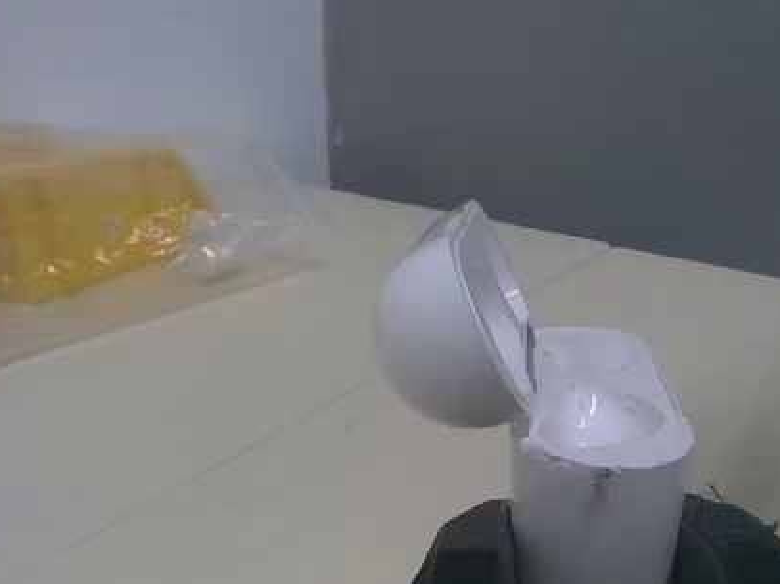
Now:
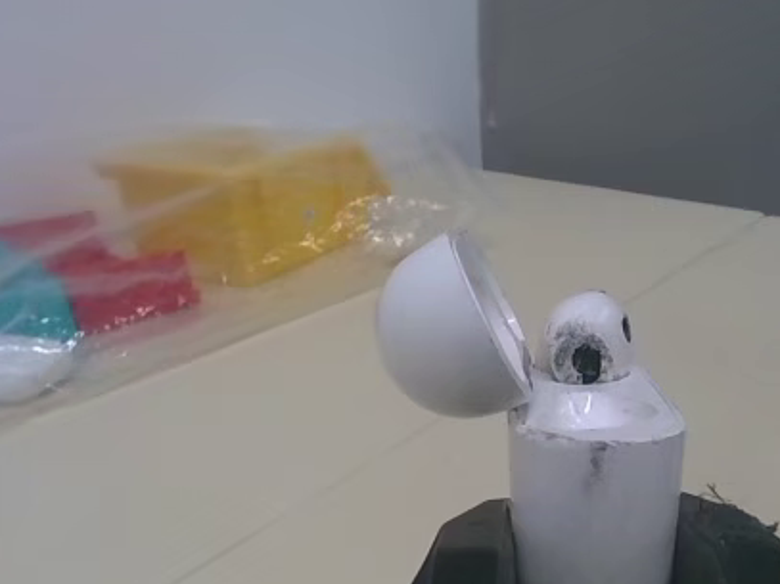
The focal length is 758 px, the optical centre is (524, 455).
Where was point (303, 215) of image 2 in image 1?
[97, 224]
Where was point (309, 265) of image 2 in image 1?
[102, 281]
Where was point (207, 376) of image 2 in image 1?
out of view
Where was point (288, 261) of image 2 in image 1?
[73, 275]
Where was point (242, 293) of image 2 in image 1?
[12, 310]
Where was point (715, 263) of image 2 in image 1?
[557, 292]
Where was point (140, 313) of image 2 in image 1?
out of view
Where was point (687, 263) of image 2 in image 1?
[528, 291]
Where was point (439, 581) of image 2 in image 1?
on the gripper
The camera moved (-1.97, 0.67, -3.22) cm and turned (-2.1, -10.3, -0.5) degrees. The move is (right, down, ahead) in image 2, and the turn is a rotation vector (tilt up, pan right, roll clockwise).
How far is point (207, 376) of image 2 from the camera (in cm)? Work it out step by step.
In image 1: out of view, so can't triangulate
Estimated depth: about 38.0 cm
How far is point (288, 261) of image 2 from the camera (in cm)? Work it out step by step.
In image 1: (73, 275)
Lens distortion: small
Without the rotation = (73, 275) rotated by (2.1, 10.3, 0.5) degrees = (240, 259)
Parallax in x = 240 - 288 = -48 px
Pixels from centre = 240 - 524 = -284 px
Depth = (focal length * move right - pixels from centre * move ahead) / parallax = (758 * (-1.97) - (-284) * (-3.22)) / (-48) = (-1493.26 - 914.48) / (-48) = -2407.74 / (-48) = 50.2 cm
